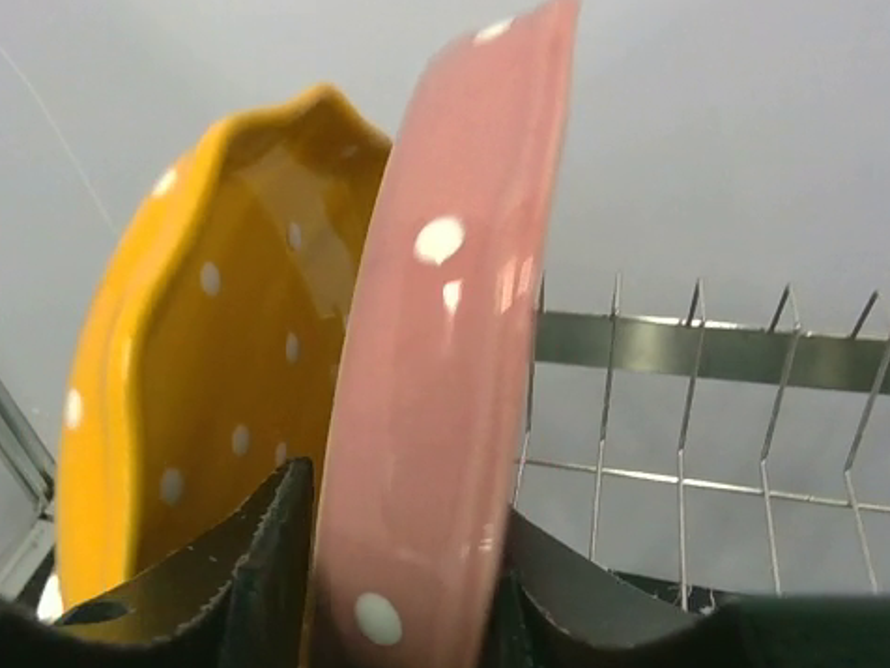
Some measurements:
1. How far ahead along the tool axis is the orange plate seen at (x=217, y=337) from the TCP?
The approach-axis offset between the TCP and the orange plate seen at (x=217, y=337) is 1.4 cm.
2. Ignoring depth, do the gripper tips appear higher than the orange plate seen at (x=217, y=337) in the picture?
No.
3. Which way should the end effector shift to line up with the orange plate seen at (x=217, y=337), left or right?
To center on the orange plate seen at (x=217, y=337), the arm must translate left.
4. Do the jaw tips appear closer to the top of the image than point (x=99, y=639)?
Yes.
